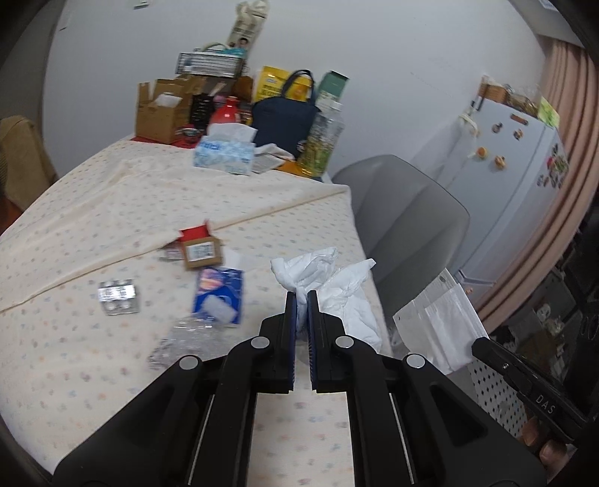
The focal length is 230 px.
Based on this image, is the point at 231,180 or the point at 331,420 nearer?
the point at 331,420

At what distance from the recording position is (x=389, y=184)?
69.3cm

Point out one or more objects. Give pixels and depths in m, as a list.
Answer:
- table [112,195]: 0.301 m

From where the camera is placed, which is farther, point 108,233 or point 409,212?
point 409,212

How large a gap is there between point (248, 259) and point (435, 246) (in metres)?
0.484

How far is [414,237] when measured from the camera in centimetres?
60.8

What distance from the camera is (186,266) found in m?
0.260

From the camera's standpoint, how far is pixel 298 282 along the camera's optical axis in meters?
0.129

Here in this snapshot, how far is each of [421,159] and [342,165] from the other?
451mm

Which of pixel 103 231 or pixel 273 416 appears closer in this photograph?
pixel 273 416

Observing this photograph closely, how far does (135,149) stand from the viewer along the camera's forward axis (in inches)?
18.26

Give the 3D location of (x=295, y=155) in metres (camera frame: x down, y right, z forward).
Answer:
(-0.272, -0.011, 0.703)

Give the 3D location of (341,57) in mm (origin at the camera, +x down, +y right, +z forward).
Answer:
(-805, 186, 770)

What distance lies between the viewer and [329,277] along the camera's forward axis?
14.2 centimetres

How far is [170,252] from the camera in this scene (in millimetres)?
263

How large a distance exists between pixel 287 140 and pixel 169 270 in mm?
555

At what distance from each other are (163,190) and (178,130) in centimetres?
30.6

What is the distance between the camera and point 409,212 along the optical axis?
64.8cm
